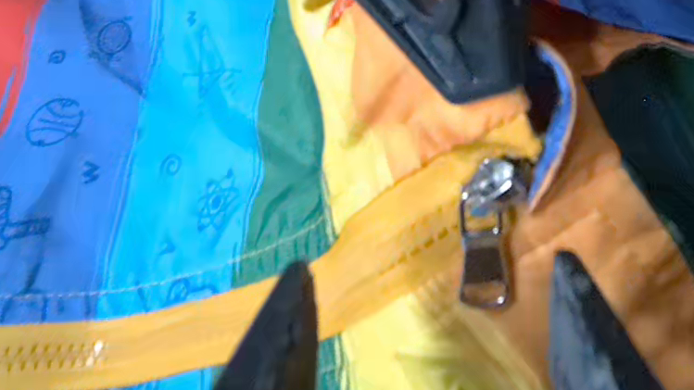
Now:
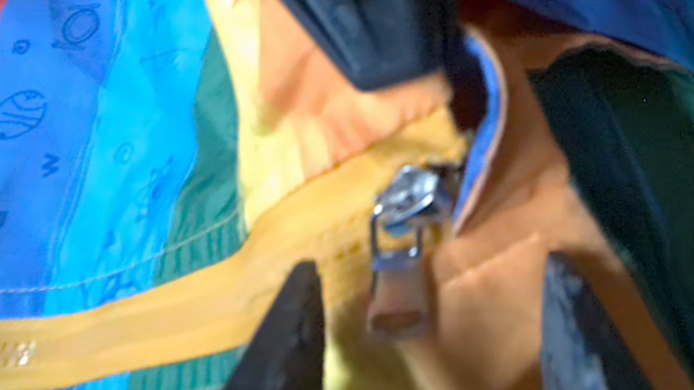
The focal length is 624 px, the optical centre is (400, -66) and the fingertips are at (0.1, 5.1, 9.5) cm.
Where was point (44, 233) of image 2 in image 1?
[90, 238]
